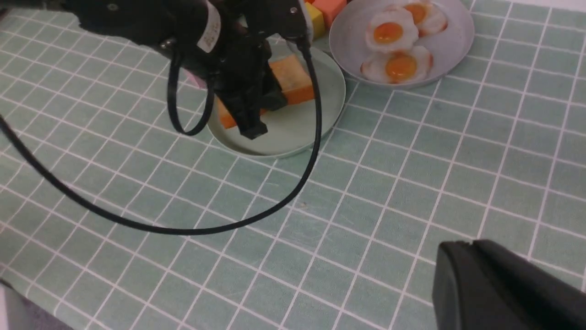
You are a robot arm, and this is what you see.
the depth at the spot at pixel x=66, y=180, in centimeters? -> About 55.7 cm.
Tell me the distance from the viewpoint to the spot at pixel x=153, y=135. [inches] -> Maybe 22.3 in.
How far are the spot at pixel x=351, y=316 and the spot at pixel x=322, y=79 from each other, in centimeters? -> Approximately 30.4 cm.
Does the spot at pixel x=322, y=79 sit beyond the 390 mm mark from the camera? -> yes
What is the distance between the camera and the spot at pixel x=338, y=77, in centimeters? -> That's 53.6 cm.
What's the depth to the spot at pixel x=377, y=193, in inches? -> 18.2 in, roughly.
